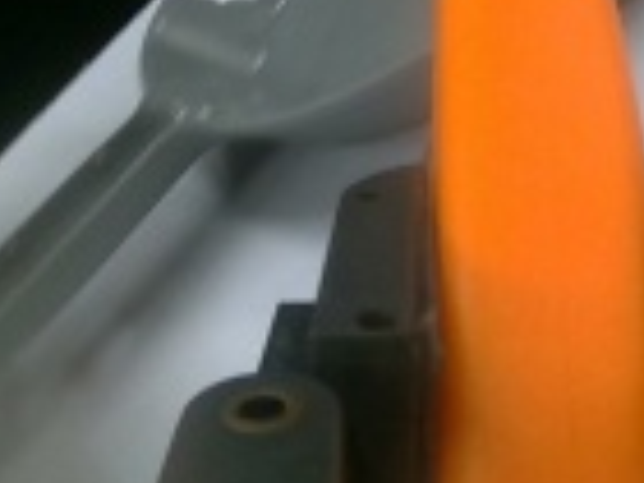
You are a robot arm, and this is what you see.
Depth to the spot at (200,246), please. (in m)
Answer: Roughly 0.294 meters from the viewpoint.
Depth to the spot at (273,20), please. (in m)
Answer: Maybe 0.339 meters.
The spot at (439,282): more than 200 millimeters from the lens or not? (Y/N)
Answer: N
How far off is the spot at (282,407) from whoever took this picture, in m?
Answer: Around 0.073 meters.
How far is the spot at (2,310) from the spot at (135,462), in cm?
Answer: The distance is about 5.2 centimeters.
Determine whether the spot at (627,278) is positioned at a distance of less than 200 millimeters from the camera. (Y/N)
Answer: Y
